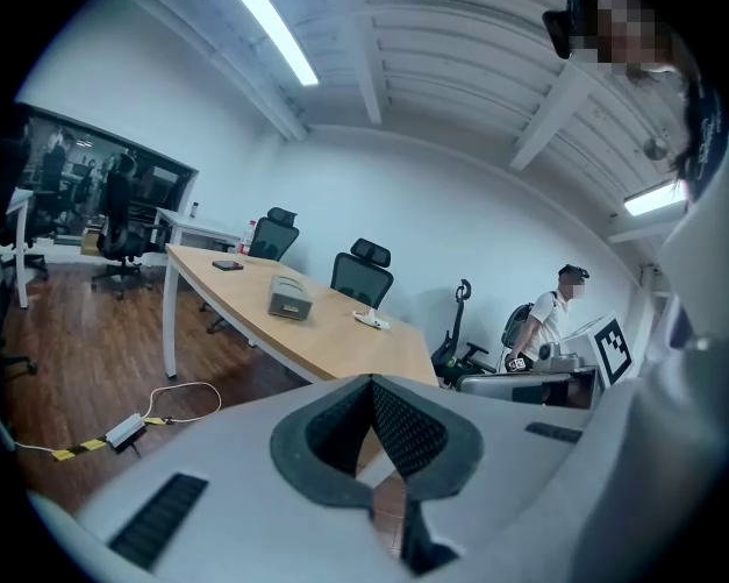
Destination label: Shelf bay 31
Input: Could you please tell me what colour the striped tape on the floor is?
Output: The striped tape on the floor is yellow and black.
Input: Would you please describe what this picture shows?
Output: A wide-angle view from a gripper shows an office-like room with a table, several mesh chairs, a person standing near the right side, and part of another person at the upper right.
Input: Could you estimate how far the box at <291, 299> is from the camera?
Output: 0.48 m
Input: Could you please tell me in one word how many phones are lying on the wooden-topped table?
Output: One
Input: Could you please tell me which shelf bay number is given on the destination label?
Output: The destination label gives shelf bay 31.
